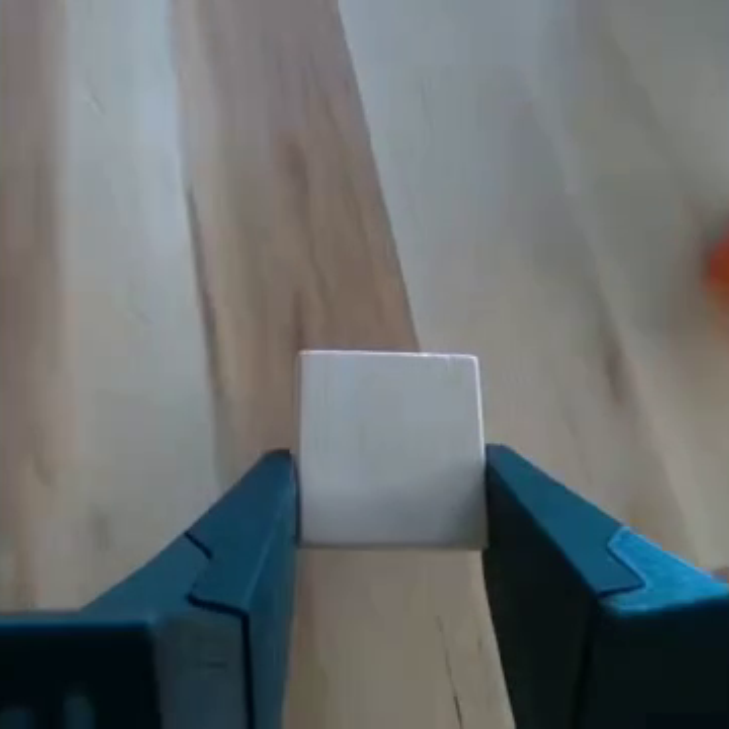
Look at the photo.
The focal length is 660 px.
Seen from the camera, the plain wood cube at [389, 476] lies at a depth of 0.097 m.
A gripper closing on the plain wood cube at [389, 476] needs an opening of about 0.028 m.
